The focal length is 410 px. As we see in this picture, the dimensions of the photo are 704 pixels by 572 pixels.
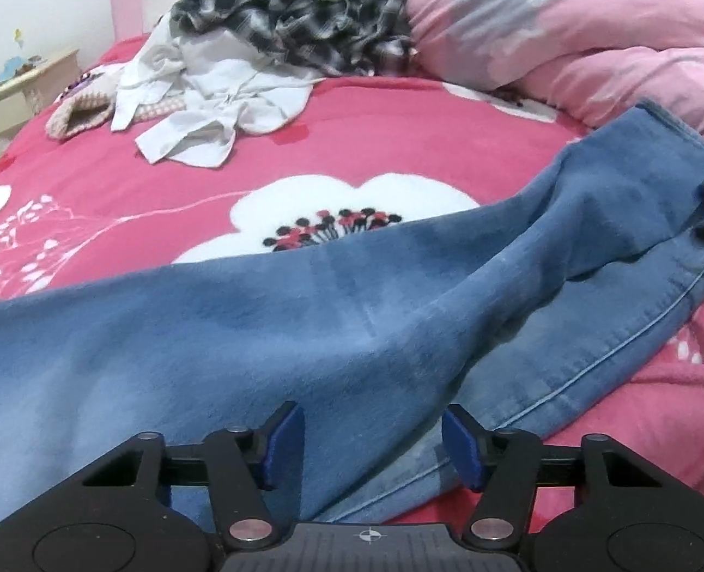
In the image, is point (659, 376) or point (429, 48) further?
point (429, 48)

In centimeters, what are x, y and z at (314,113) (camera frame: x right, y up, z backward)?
(-4.7, 20.9, -46.5)

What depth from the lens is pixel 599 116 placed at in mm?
416

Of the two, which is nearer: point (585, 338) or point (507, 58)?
point (585, 338)

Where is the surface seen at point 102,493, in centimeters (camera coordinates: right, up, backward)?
(-4.9, -3.9, -6.1)

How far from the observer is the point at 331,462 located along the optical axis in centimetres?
16.4

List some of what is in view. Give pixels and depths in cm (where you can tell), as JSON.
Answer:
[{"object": "white shirt", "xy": [207, 105]}, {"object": "red flowered bedspread", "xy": [98, 187], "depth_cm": 35.2}, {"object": "black-and-white plaid garment", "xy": [305, 13], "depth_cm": 51.5}, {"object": "pink duvet", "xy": [616, 51], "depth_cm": 36.6}]

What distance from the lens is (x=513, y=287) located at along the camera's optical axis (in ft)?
0.702

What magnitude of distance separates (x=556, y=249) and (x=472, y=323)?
0.086 meters

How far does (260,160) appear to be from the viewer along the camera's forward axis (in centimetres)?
38.1

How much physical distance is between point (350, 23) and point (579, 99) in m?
0.360

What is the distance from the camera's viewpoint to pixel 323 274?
236mm

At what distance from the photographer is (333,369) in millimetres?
178

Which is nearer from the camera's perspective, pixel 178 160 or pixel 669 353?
pixel 669 353

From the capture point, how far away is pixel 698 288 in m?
0.246

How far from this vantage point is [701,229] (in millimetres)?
285

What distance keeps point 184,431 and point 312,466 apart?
5.9 centimetres

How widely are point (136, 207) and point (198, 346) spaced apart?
20.3 cm
